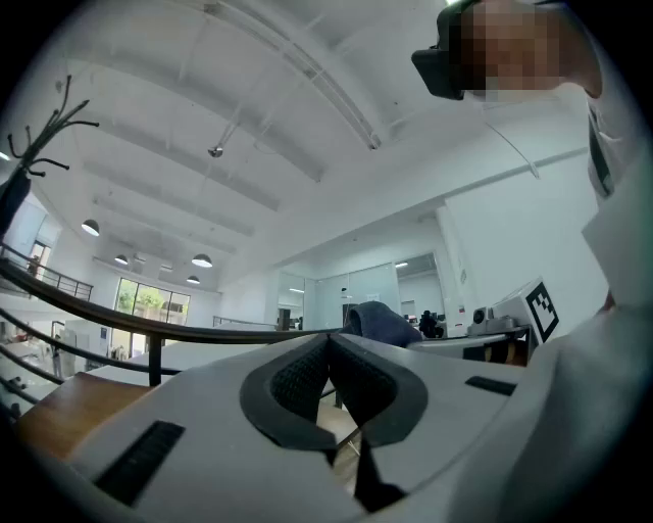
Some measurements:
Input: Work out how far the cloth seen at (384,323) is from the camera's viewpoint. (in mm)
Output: 140
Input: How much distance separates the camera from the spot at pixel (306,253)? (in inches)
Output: 127.9
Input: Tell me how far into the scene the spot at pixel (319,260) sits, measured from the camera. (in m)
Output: 6.129
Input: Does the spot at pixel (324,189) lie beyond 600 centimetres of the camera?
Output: No
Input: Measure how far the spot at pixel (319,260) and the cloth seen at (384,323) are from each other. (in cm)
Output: 600.2
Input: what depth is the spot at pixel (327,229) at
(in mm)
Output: 2780
